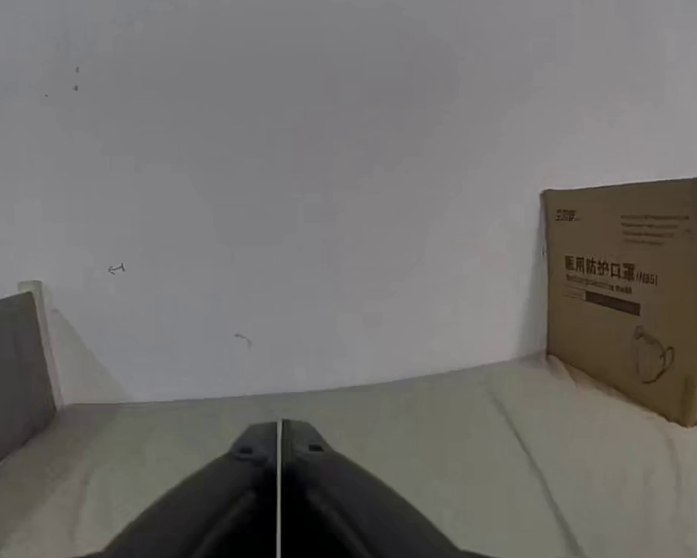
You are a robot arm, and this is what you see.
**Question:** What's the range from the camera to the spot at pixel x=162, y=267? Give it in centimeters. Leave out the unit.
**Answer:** 104.5

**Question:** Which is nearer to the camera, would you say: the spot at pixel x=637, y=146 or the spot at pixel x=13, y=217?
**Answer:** spot at pixel x=13, y=217

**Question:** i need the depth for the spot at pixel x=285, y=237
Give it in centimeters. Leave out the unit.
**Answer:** 109.3

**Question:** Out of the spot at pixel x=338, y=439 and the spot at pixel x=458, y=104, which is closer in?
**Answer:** spot at pixel x=338, y=439

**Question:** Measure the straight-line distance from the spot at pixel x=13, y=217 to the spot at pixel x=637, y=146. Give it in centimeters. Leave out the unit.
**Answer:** 207.9

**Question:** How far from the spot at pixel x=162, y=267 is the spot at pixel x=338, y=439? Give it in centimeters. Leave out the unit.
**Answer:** 63.9

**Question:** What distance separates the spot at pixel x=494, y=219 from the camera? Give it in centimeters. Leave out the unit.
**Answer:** 118.9

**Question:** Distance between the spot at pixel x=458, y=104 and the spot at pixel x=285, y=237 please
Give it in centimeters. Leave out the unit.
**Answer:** 63.5

